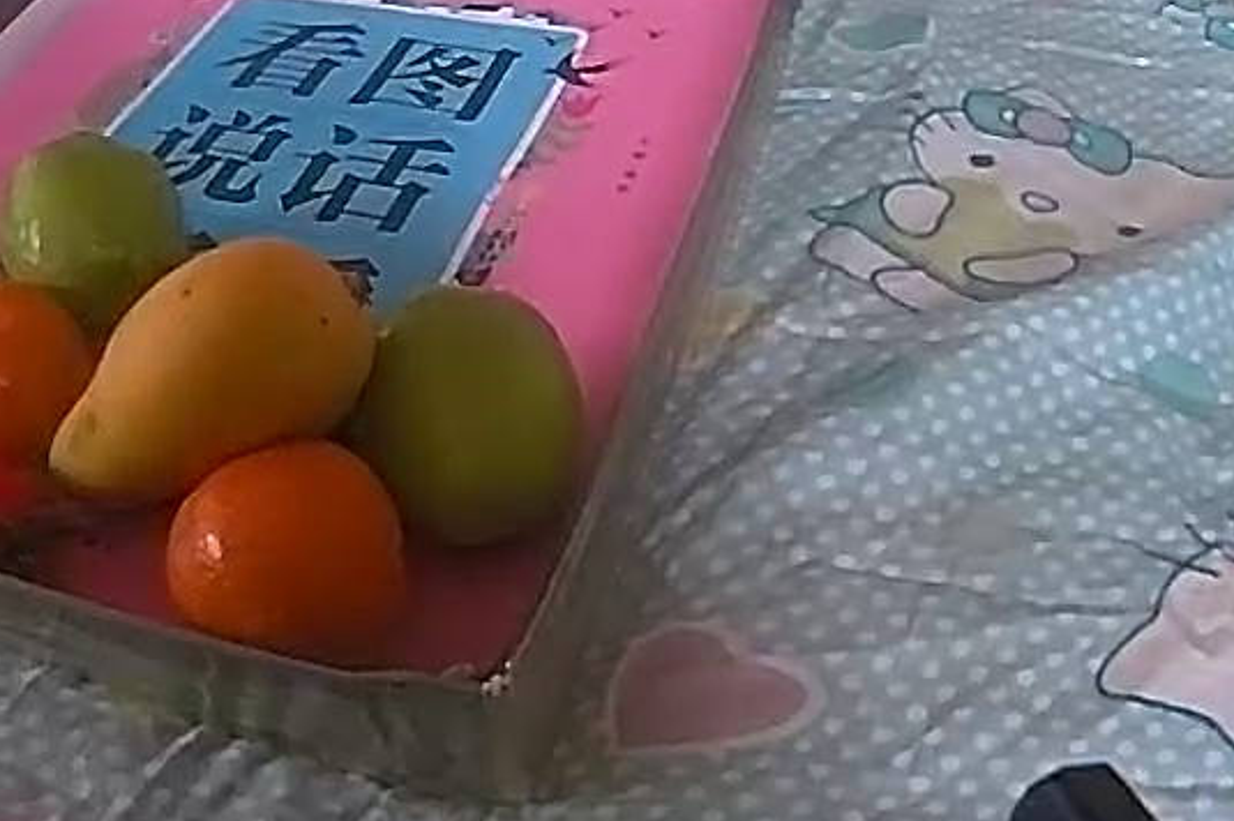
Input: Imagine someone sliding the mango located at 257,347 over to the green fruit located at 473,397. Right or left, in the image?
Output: right
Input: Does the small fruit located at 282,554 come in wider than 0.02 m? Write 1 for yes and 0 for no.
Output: 1
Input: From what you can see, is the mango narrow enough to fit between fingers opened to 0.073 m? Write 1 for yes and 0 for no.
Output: 1
